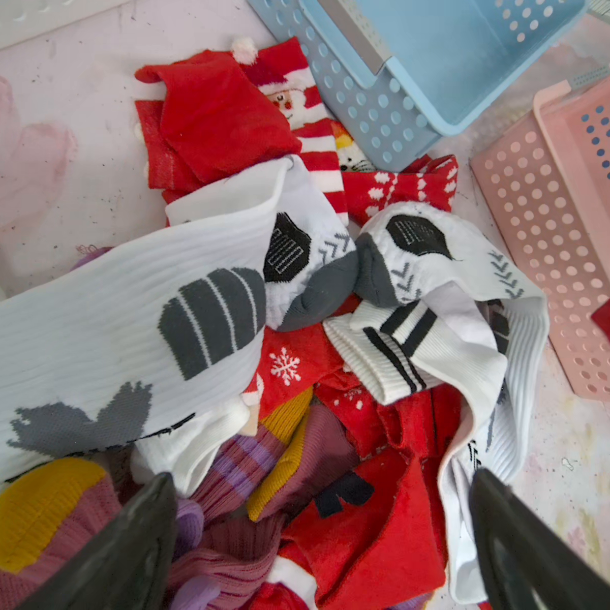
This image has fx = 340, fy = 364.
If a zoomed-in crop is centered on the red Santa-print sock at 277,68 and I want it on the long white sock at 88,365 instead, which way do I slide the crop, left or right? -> left
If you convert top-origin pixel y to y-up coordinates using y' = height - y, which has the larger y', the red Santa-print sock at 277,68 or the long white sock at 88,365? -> the red Santa-print sock
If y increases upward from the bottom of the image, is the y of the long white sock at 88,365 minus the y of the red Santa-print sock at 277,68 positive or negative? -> negative
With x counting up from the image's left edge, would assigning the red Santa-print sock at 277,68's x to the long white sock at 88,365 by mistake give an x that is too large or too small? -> too large
